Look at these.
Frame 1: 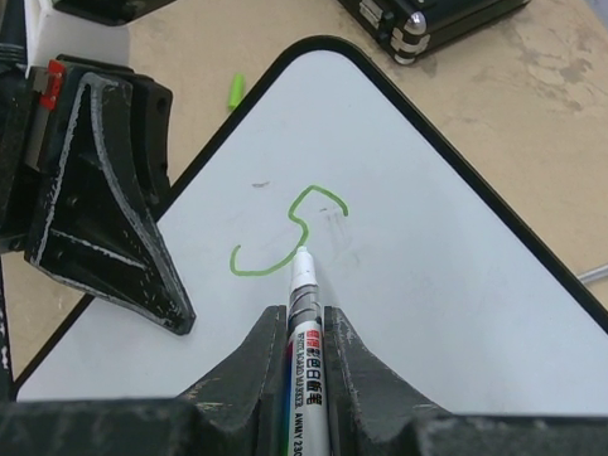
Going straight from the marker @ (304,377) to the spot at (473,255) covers 0.104 m.
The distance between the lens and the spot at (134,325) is 0.256 m.
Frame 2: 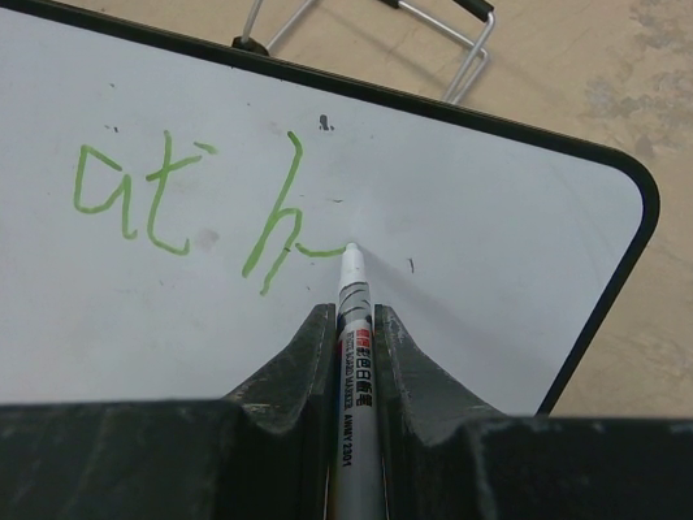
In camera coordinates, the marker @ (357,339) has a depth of 0.121 m.
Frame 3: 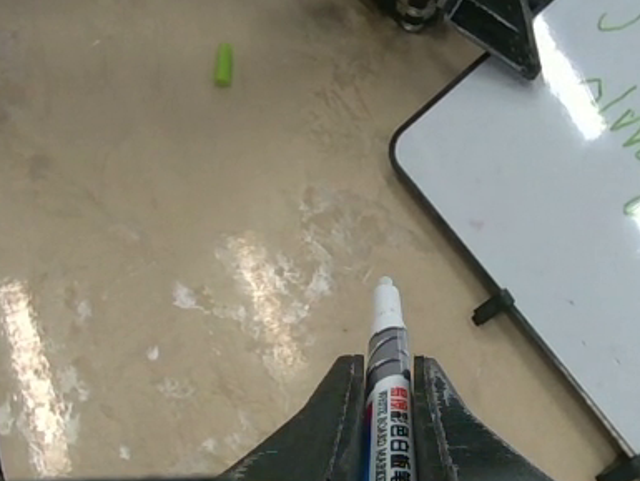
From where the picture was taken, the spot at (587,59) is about 0.474 m away.
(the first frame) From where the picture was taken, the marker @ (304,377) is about 0.110 m away.
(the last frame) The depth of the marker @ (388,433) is 0.114 m.
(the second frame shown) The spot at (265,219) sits 0.165 m from the camera.
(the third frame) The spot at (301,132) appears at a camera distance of 0.580 m.
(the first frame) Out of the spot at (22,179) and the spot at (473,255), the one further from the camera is the spot at (22,179).
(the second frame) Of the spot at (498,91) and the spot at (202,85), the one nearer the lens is the spot at (202,85).
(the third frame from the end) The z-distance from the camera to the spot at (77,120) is 0.216 m.
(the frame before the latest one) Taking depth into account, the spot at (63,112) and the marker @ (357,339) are 0.117 m apart.
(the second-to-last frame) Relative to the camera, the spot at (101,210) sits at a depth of 0.173 m.
